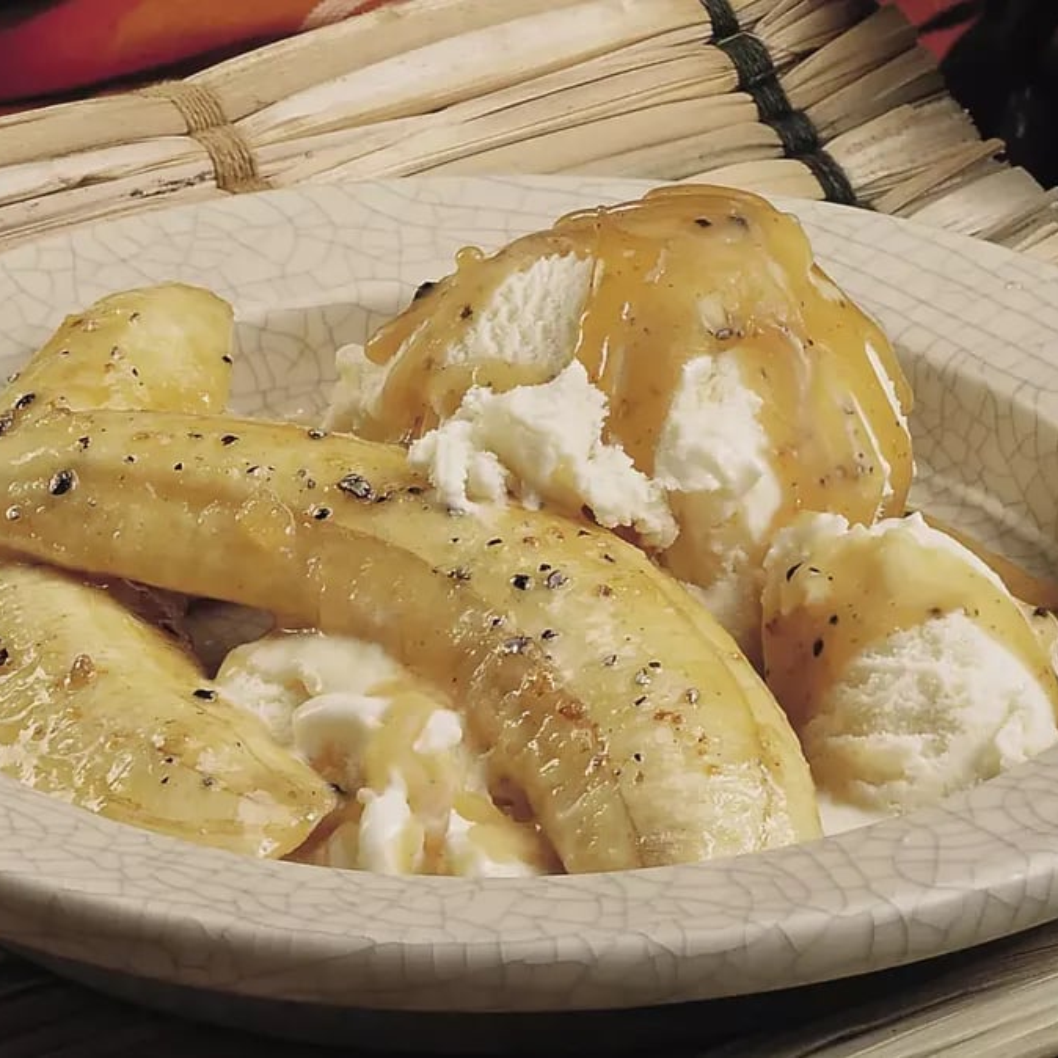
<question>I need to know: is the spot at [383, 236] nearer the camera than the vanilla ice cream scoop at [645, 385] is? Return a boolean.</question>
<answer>False</answer>
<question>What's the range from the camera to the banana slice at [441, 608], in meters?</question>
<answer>0.40 m</answer>
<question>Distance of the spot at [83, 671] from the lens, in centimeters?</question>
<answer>40 cm</answer>
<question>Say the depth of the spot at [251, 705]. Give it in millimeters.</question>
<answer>410 mm</answer>
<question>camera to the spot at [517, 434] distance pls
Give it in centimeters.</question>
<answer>42 cm</answer>
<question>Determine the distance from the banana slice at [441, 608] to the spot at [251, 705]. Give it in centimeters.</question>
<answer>3 cm</answer>
